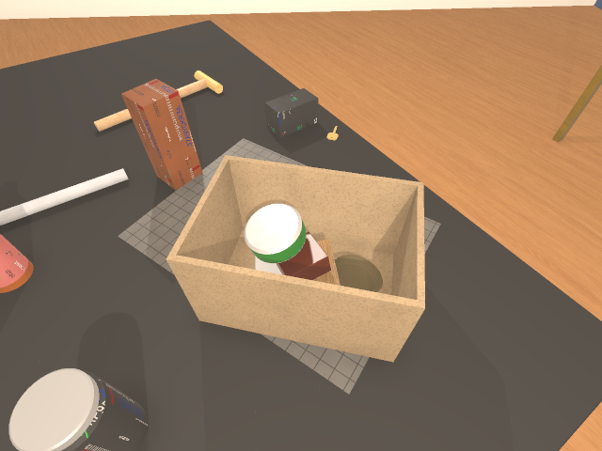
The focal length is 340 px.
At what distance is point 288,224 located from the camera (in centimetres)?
47.3

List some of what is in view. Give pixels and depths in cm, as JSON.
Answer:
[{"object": "box", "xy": [164, 132], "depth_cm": 63.3}, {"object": "bowl", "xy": [358, 273], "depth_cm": 58.0}, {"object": "can", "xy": [276, 233], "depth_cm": 46.9}, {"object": "jar", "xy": [76, 415], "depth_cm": 32.3}]

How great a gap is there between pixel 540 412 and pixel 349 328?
28.0 cm

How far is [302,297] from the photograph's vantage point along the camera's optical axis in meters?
0.407

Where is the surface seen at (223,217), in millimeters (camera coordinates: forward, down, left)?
(545, -13, 123)

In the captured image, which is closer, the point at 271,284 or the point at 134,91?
the point at 271,284

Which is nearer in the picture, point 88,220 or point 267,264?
point 267,264

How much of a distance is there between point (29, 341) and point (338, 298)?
481 millimetres

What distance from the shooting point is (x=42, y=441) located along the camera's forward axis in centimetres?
31.0

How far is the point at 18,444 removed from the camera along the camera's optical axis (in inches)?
12.14

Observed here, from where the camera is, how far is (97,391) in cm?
34.6

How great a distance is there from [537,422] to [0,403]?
0.716 metres

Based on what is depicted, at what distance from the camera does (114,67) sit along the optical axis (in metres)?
1.089

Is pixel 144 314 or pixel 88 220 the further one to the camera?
pixel 88 220

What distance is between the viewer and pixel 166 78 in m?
1.041

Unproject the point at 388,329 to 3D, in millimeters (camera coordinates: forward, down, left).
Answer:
(421, 127, -107)

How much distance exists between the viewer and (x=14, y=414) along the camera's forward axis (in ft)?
1.063

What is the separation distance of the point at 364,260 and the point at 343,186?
14.3 centimetres
